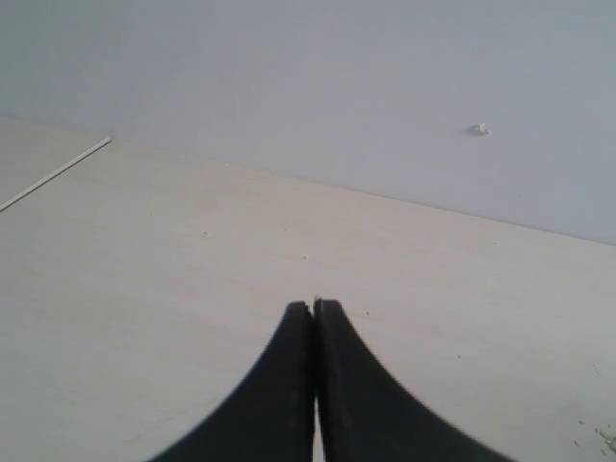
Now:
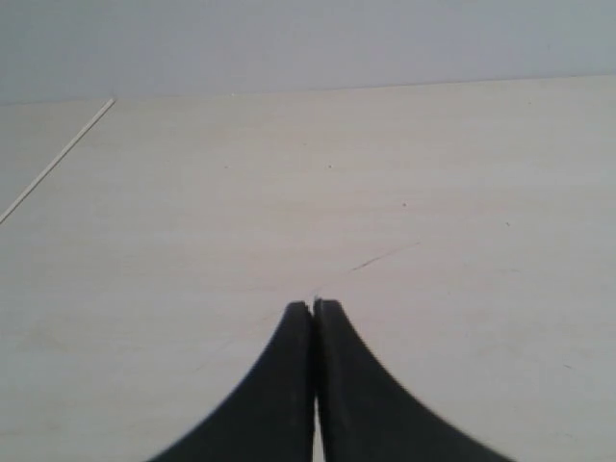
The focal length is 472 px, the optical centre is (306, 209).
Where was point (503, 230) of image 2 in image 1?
[454, 361]
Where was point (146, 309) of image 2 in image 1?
[92, 362]
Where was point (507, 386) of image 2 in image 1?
out of view
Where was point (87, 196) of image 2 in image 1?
[59, 228]
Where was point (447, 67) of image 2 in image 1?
[426, 192]
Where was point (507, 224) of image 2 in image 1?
[458, 356]
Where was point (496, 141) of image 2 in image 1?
[459, 271]
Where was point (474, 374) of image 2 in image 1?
out of view
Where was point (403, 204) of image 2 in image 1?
[366, 312]
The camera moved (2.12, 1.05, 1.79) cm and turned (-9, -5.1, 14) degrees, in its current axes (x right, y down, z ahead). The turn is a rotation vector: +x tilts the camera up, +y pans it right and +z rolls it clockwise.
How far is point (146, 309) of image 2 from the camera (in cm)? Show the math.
In image 1: (92, 362)
Lens distortion: small
Without the rotation = (92, 362) rotated by (9, 5.1, -14) degrees = (179, 319)
Disparity in x = 179 − 146 = 33 px
Pixels from centre = 179 − 306 = -127 px
Depth = (focal length × move right − pixels from centre × move ahead) / disparity = (472 × 2.12 − (-127) × 1.79) / 33 = (1000.64 − (-227.33)) / 33 = 1227.97 / 33 = 37.2 cm
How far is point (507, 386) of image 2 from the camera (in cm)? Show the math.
In image 1: out of view, so can't triangulate
Depth ≈ 28.5 cm
